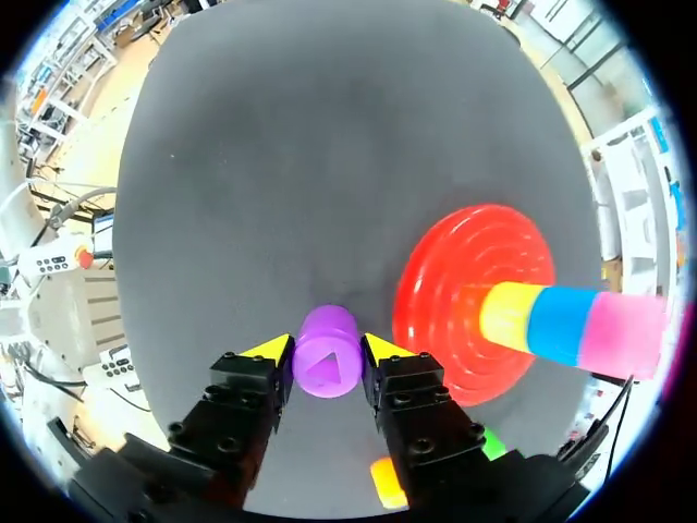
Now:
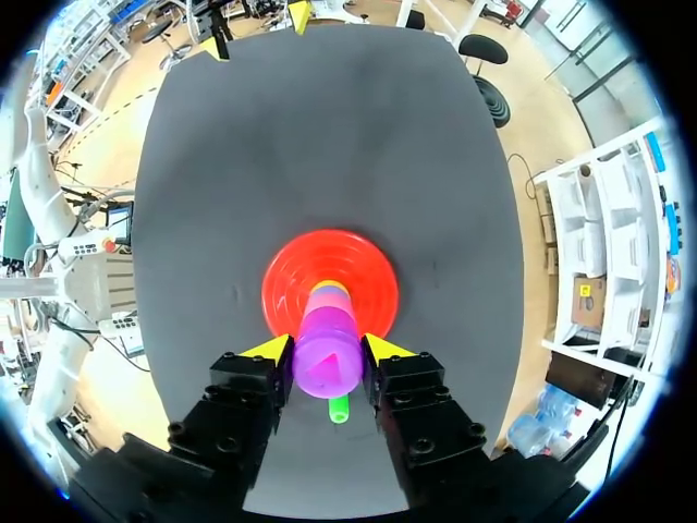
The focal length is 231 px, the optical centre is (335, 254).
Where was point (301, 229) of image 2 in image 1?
[443, 204]
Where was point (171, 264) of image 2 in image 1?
[182, 280]
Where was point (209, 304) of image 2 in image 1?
hidden
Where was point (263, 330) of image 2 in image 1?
hidden
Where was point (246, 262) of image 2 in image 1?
[353, 265]
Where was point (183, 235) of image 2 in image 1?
[205, 224]
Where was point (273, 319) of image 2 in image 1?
hidden
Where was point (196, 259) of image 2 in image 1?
[237, 269]
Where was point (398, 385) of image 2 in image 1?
on the gripper
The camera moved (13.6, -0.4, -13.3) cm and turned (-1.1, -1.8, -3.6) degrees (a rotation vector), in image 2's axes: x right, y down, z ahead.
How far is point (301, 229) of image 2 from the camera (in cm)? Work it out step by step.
Match in image 1: (443, 204)
Lens distortion: too large to triangulate
Estimated depth ≈ 29.3 cm
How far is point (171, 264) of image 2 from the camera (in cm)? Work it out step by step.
Match in image 1: (182, 280)
Lens distortion: too large to triangulate
Estimated depth ≈ 29.5 cm
